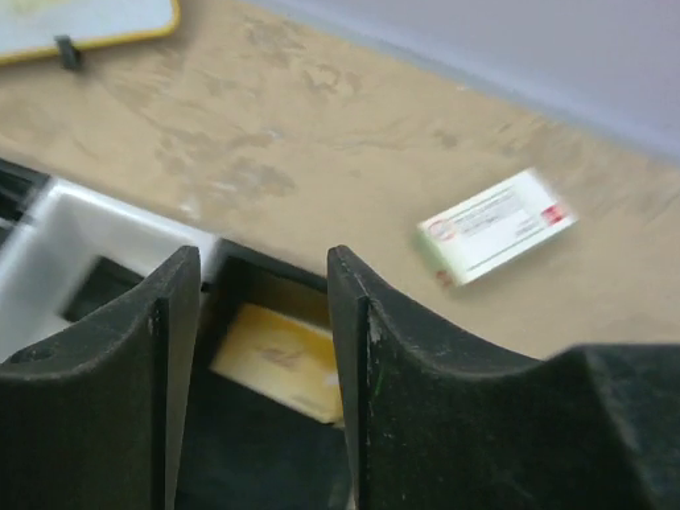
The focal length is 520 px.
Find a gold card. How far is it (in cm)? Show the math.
Position in the image: (277, 356)
Edges: (273, 398), (306, 325)
Size in the image = √((306 - 273)² + (398 - 325)²) = 80 px
Actual size ≈ 5.6 cm
Depth = focal length × actual size / size in the image = 520 × 5.6 / 80 = 36.4 cm
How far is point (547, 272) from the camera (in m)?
0.41
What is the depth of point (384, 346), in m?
0.08
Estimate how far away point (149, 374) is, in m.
0.09
